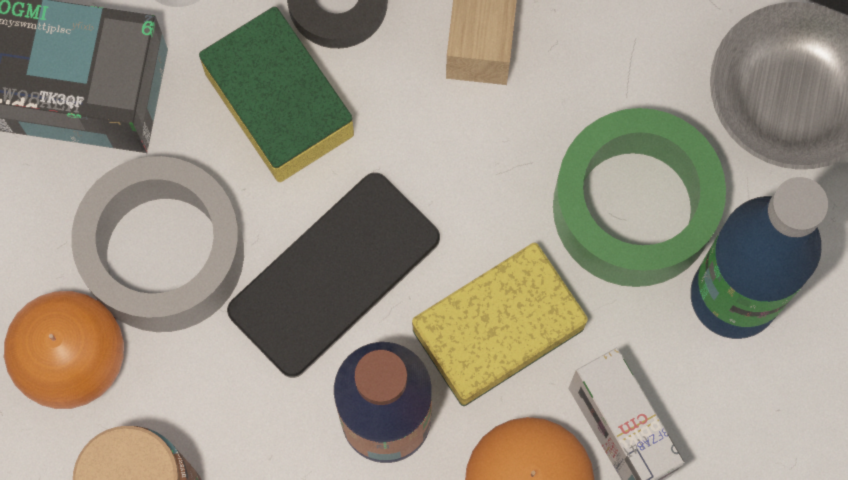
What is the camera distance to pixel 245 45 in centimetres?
128.5

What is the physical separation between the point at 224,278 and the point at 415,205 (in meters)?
0.14

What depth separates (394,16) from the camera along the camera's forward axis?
1.33 metres

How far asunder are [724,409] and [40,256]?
464 mm

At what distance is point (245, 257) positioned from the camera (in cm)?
129.1

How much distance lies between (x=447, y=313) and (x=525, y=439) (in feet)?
0.35

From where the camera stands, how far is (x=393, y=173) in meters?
1.31

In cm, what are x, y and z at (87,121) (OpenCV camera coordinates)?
(-21.8, -7.7, 125.6)

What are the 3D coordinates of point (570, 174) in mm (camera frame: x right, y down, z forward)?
(95, -43, 1255)

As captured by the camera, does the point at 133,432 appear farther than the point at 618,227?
No

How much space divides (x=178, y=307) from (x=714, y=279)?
33.9 cm

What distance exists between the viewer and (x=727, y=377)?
1.27m

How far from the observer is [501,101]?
1.32m

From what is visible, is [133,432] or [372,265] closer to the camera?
[133,432]

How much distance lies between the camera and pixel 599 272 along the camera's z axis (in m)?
1.27

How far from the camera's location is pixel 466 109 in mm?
1317
